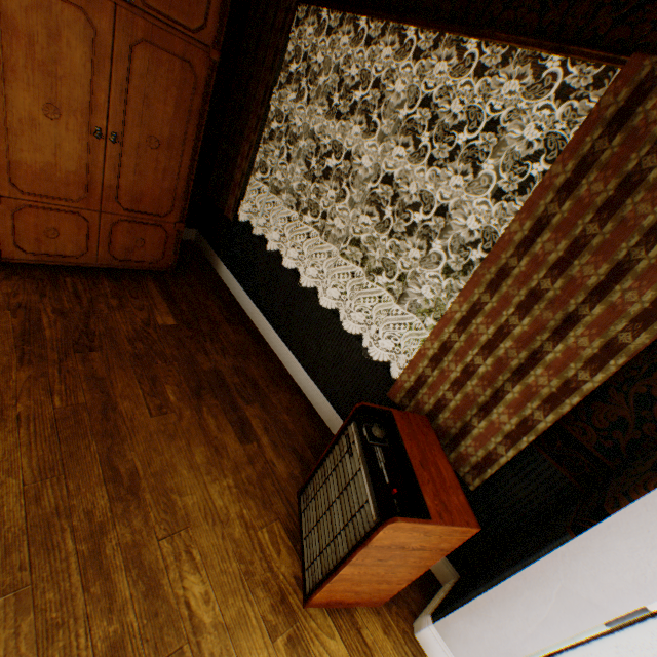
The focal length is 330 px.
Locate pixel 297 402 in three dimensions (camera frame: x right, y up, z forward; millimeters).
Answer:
(-266, -632, 2791)

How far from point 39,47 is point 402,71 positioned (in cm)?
228

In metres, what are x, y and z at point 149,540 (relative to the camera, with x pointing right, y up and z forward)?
(-0.88, -1.05, 1.62)

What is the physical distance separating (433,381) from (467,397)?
21 cm

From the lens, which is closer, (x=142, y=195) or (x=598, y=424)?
(x=598, y=424)

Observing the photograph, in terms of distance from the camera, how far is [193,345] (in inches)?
111

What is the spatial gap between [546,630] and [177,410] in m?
2.23

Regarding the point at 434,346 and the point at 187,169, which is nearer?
the point at 434,346

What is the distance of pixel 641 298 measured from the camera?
49.6 inches

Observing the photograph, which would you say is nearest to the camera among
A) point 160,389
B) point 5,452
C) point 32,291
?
point 5,452

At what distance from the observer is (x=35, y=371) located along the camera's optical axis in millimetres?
2062

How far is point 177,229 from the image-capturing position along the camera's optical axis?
320 cm

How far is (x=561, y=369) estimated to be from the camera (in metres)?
1.46

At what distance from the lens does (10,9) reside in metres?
1.87

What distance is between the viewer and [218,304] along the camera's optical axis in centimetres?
346

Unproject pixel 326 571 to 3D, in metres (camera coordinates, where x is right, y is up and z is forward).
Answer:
(-0.01, -1.16, 1.57)

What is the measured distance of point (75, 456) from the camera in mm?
1778

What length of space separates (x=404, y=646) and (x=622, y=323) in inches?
74.3

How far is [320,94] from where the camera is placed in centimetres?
275

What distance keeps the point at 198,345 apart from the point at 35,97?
196 centimetres

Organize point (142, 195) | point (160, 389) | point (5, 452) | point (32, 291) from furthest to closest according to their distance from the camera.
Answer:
point (142, 195)
point (32, 291)
point (160, 389)
point (5, 452)

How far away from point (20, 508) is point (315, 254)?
6693 mm

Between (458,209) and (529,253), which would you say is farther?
(458,209)
